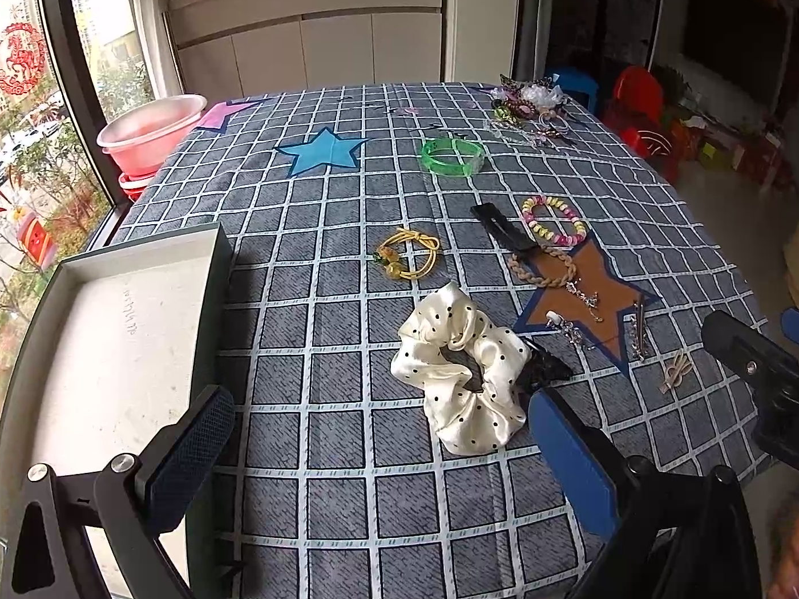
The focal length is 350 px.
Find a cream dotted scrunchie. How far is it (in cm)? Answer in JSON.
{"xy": [472, 424], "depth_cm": 18.0}
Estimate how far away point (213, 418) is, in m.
0.086
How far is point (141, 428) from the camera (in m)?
0.187
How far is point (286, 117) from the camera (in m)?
0.510
